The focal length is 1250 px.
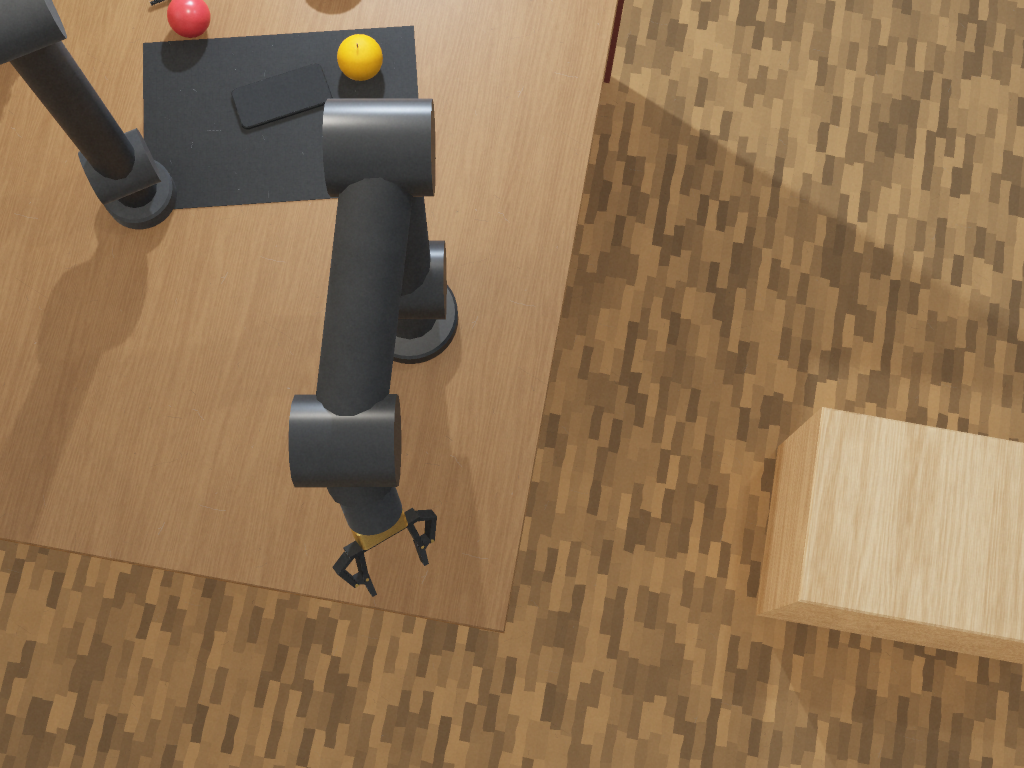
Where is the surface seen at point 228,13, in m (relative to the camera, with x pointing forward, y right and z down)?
(2.005, -0.455, -0.595)

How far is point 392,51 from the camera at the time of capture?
78.35 inches

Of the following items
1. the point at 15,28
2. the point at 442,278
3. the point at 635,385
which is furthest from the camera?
the point at 635,385

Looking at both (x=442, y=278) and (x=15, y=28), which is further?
(x=442, y=278)

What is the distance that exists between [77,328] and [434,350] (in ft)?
1.772

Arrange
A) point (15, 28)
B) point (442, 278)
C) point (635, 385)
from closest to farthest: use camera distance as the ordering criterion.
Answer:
point (15, 28) < point (442, 278) < point (635, 385)

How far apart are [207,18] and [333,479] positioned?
91.6 cm

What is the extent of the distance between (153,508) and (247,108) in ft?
2.090

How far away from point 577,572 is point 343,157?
4.888ft

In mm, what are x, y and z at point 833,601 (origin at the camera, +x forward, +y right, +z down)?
(2260, 582, 393)

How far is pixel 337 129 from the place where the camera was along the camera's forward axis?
1352mm

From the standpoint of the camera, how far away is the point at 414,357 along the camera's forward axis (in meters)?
1.835

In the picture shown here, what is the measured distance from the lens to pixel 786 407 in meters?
2.750

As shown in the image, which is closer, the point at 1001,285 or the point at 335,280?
the point at 335,280

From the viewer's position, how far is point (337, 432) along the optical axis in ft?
4.561

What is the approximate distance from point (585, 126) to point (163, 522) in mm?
880

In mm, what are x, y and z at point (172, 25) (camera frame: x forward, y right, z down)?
(1948, -529, -559)

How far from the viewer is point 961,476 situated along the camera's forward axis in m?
2.319

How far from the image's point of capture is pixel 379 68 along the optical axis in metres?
1.949

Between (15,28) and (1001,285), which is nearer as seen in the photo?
(15,28)

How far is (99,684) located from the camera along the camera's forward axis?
2591mm

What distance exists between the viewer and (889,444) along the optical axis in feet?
7.652

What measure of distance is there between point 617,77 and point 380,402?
5.727 feet
